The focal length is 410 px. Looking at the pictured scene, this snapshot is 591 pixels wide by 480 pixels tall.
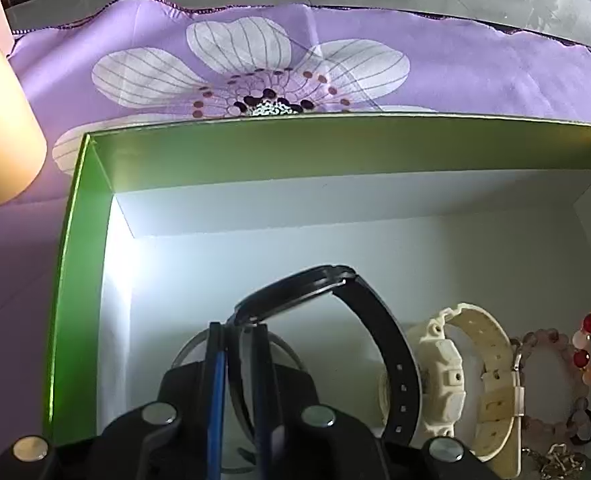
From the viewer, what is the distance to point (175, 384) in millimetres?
92

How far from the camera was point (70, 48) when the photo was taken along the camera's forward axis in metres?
0.253

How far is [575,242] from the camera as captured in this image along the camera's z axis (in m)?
0.215

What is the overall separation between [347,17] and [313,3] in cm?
100.4

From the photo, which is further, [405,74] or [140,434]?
[405,74]

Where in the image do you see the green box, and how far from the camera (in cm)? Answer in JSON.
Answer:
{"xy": [74, 275], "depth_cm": 10.9}

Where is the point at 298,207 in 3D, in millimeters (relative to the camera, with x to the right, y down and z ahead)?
(1, -14, 184)

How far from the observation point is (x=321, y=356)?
169 millimetres

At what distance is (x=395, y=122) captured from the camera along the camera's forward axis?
145 millimetres

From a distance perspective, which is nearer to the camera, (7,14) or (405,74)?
(405,74)

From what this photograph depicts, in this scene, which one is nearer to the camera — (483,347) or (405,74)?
(483,347)

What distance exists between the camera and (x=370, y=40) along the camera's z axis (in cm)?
29.3

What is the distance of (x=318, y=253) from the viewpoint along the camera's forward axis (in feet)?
0.632

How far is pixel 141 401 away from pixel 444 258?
155 mm

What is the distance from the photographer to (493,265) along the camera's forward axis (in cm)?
20.0

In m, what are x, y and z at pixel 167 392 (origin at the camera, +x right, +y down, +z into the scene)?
(-0.029, 0.036, 0.089)

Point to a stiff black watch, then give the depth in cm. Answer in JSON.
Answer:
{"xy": [391, 339], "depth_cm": 12.8}

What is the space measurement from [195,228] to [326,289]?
0.296ft

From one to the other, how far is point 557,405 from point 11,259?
285 mm
